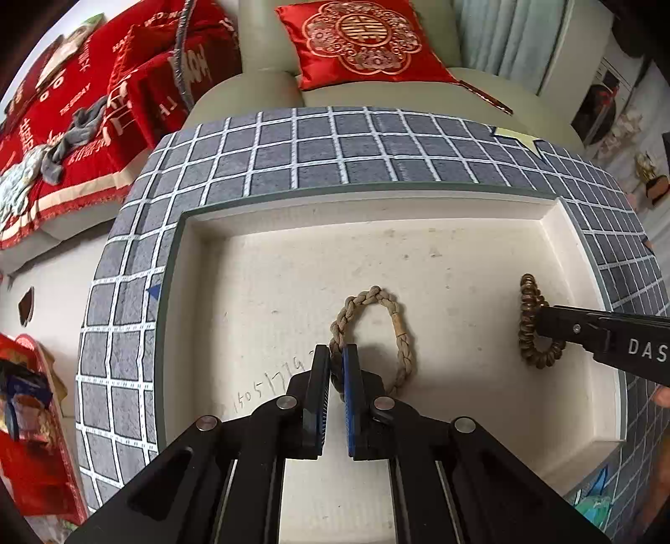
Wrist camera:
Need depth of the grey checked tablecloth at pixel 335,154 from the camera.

21 centimetres

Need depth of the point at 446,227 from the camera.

17 centimetres

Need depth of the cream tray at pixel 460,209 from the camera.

16 centimetres

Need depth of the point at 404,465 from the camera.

5 centimetres

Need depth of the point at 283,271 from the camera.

16 centimetres

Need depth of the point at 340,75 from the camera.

46 centimetres

